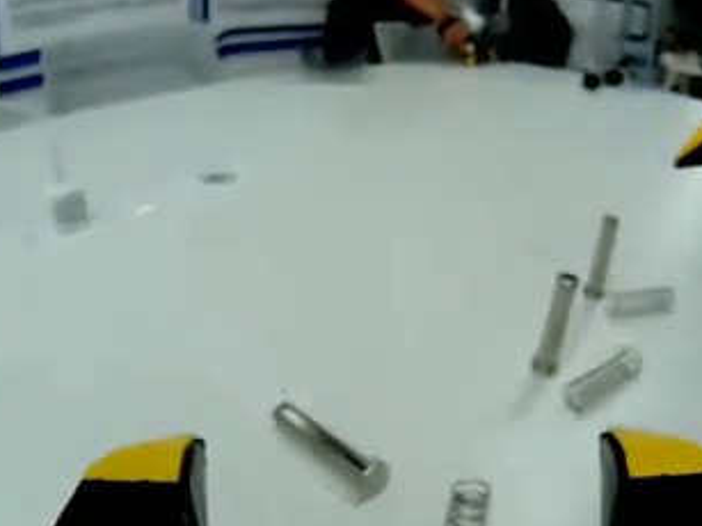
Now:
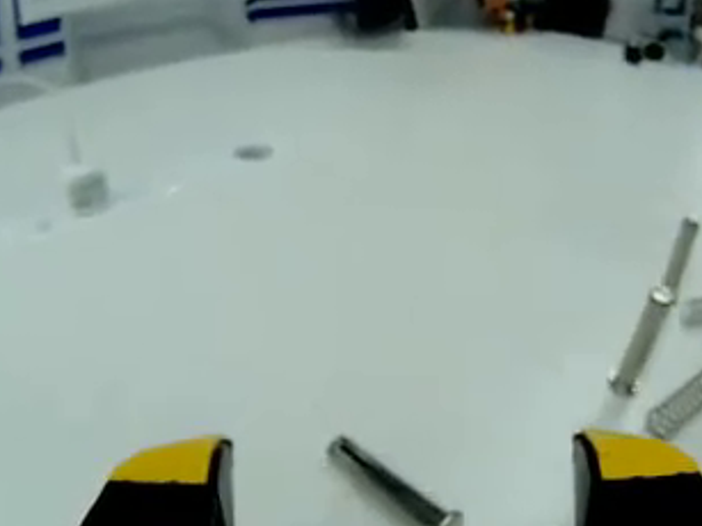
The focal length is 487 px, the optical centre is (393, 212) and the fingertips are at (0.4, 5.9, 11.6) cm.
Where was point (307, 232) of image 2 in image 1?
[268, 243]
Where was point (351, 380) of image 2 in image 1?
[299, 363]
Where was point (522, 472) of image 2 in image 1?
[452, 434]
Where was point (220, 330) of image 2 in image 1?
[188, 327]
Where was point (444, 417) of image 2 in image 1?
[380, 390]
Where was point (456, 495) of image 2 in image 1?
[386, 452]
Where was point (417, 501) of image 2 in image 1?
[349, 452]
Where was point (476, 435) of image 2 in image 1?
[408, 405]
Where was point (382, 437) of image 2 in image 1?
[324, 407]
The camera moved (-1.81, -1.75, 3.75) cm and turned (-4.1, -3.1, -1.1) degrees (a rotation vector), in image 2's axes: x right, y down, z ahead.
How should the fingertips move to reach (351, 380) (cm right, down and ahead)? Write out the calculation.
Same point in image 1: (299, 363)
Lens distortion: small
With the camera's turn undone = (299, 363) rotated by (4.1, 3.1, 1.1) degrees = (325, 323)
Shift in y = 323 − 380 = -57 px
Pixels from centre = 323 − 212 = 111 px
Depth = (focal length × move down − pixels from centre × move ahead) ÷ shift = (487 × (-1.75) − 111 × 3.75) ÷ (-57) = (-852.25 − 416.25) ÷ (-57) = -1268.5 ÷ (-57) = 22.3 cm
Right of the camera ≈ -2.1 cm
Down from the camera ≈ 8.1 cm
From the fingertips = (right, down, depth) − fingertips = (-2.1, 8.1, 22.3) − (0.4, 5.9, 11.6) = (-2.5, 2.2, 10.7) cm
Would the fingertips close on that exact spot? no
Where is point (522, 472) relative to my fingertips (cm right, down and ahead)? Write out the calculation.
Same point in image 1: (452, 434)
Lens distortion: too large to triangulate
Depth by eye ≈ 17.1 cm
Right of the camera ≈ 5.2 cm
Down from the camera ≈ 10.5 cm
From the fingertips = (right, down, depth) − fingertips = (5.2, 10.5, 17.1) − (0.4, 5.9, 11.6) = (4.8, 4.6, 5.5) cm
Would the fingertips close on that exact spot? no
